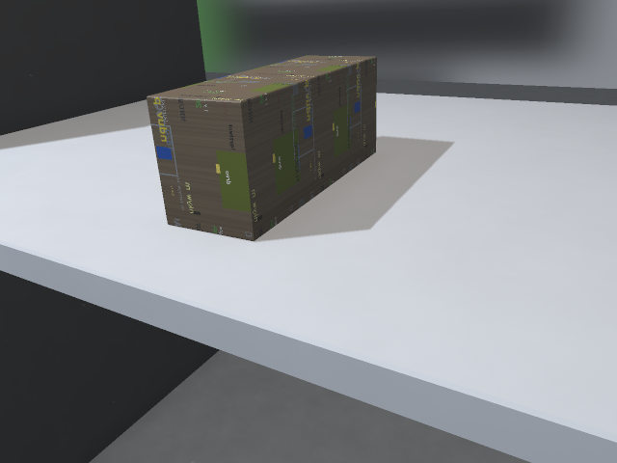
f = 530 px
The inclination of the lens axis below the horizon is 24 deg.
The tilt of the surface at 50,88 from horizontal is 90 deg.
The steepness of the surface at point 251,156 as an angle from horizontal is 90 deg.
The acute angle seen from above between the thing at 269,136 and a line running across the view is 62 deg.
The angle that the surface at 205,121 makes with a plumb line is 0 deg.
